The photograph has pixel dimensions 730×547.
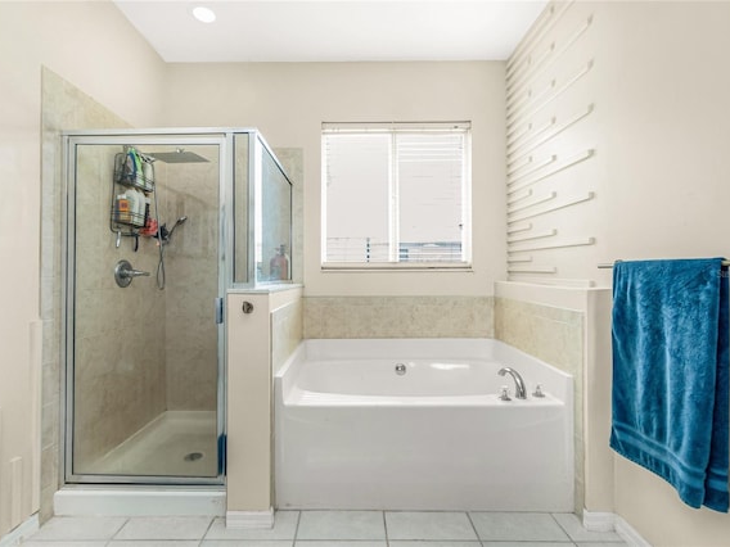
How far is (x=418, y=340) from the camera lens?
111 inches

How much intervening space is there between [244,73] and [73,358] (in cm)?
208

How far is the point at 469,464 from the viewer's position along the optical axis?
1.81 metres

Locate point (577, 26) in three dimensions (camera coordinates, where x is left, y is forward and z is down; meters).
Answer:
(-1.01, 1.97, -1.17)

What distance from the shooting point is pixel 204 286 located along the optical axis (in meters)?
1.80

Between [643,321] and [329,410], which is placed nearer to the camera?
[643,321]

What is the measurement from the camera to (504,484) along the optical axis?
5.96ft

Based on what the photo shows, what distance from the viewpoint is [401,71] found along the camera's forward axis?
9.22 ft

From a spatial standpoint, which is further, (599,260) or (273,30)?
(273,30)

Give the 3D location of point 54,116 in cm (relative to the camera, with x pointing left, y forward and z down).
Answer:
(133, 170, -68)

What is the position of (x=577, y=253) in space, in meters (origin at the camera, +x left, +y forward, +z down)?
(-1.01, 1.97, -0.09)

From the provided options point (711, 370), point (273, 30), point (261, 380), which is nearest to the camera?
point (711, 370)

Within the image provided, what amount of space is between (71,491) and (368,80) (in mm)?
2845

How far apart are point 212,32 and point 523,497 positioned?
3010 millimetres

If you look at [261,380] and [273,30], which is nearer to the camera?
[261,380]

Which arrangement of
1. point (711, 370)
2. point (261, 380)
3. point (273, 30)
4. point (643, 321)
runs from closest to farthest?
1. point (711, 370)
2. point (643, 321)
3. point (261, 380)
4. point (273, 30)

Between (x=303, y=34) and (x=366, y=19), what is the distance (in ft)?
1.32

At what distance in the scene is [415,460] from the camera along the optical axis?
1.81 metres

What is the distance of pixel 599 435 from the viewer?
173cm

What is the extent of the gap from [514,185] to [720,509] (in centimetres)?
194

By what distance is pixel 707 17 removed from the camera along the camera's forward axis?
1.30 meters

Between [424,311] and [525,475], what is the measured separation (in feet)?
4.02

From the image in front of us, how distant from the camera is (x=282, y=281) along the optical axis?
2.30 metres
